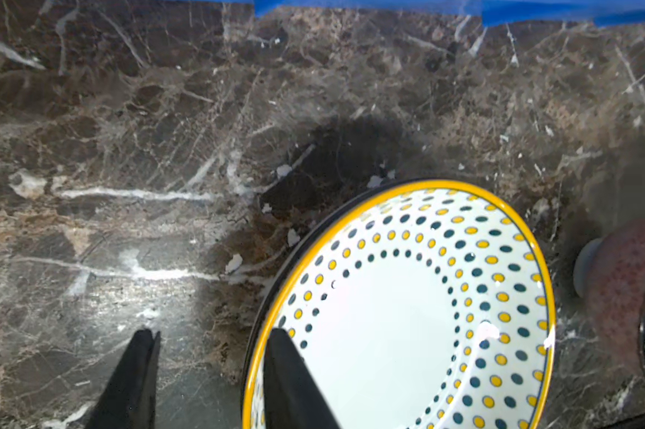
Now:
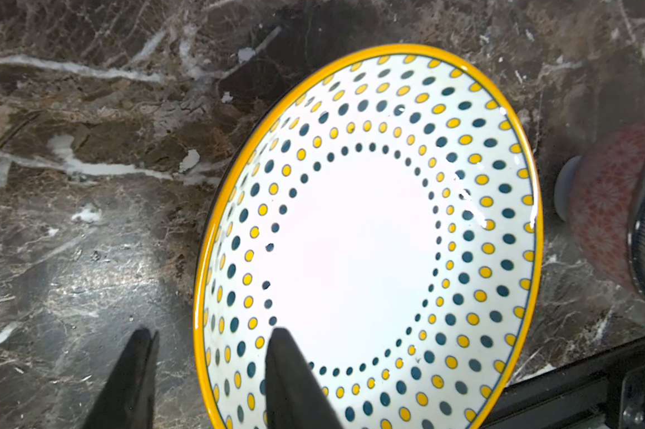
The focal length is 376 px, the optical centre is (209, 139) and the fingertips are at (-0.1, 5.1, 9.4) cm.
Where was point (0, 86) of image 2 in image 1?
[82, 213]
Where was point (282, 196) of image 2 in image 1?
[315, 301]
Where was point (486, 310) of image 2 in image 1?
[501, 395]
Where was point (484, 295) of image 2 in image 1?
[499, 381]
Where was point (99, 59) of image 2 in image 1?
[161, 184]
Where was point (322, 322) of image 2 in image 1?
[349, 404]
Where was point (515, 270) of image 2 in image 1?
[528, 361]
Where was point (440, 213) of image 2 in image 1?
[458, 305]
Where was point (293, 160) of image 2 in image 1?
[324, 270]
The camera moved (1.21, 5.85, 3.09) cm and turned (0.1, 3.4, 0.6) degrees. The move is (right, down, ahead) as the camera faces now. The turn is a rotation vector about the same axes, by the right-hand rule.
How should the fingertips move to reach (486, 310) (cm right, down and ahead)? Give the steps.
Match in image 1: (501, 395)
Lens distortion: small, but non-square pixels can throw off triangulation
Depth by eye ≈ 22.0 cm
Right of the camera ≈ 16.3 cm
Down from the camera ≈ 9.4 cm
Offset = (right, down, depth) - fingertips = (16.3, 9.4, 22.0) - (-0.1, 5.1, 9.4) = (16.4, 4.3, 12.6) cm
Would closing now pinch that exact spot? no
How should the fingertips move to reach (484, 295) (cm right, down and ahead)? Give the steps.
Match in image 1: (499, 381)
Lens distortion: small, but non-square pixels can throw off triangulation
Depth by eye ≈ 22.2 cm
Right of the camera ≈ 16.3 cm
Down from the camera ≈ 8.7 cm
Offset = (right, down, depth) - fingertips = (16.3, 8.7, 22.2) - (-0.1, 5.1, 9.4) = (16.4, 3.6, 12.8) cm
Would closing now pinch that exact spot? no
